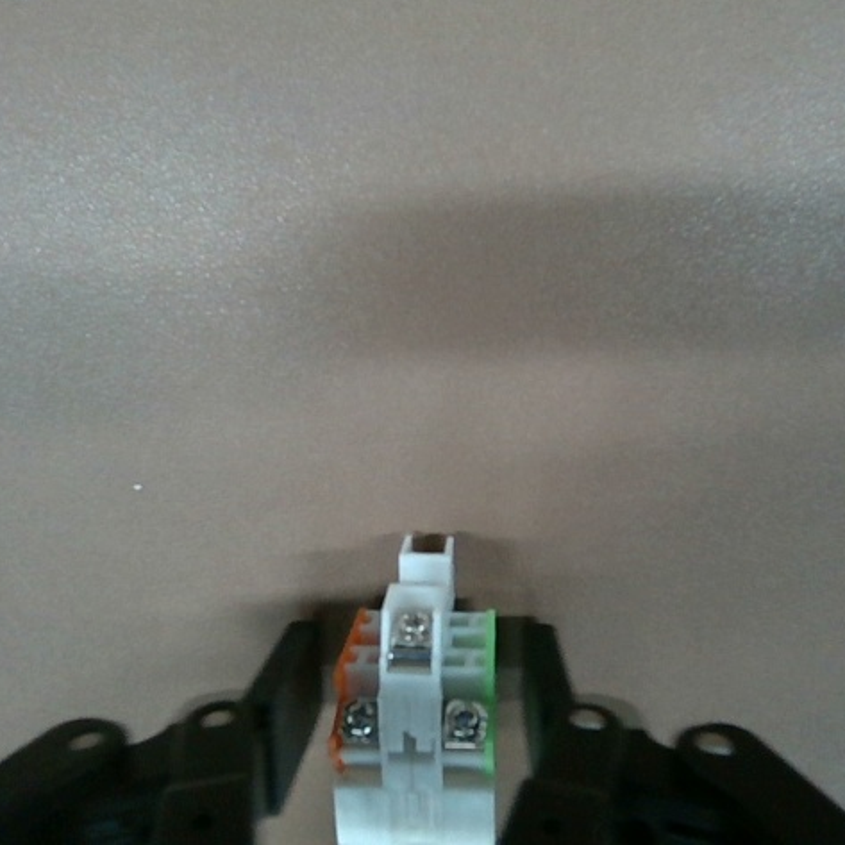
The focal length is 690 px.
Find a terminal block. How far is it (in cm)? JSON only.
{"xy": [415, 674], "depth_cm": 12.1}
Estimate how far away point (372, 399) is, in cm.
14.4
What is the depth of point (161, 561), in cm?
15.3
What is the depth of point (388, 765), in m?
0.124
